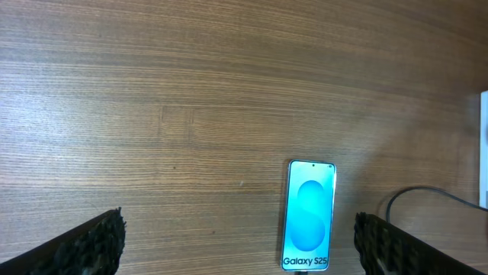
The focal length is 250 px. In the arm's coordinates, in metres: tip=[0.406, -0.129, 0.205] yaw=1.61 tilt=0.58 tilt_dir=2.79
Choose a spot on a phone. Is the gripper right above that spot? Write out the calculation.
Phone: at (310, 190)
Spot straight below the gripper: (200, 178)
Error right in the image ≈ 0.147 m
Error up in the image ≈ -0.018 m
Image right, in the arm's axes = (cos(yaw), sin(yaw)) = (cos(1.61), sin(1.61)) = (-0.039, 0.999)
Image up, in the arm's axes = (-sin(yaw), cos(yaw)) = (-0.999, -0.039)
Move = error right · image right + error up · image up = 0.147 · (-0.039, 0.999) + (-0.018) · (-0.999, -0.039) = (0.012, 0.148) m
Target = tip + move = (0.406, -0.129) + (0.012, 0.148) = (0.418, 0.019) m
Distance to move = √(0.012² + 0.148²) = 0.148 m
Lined up (within 0.02 m)? 0.148 ≥ 0.02, so no
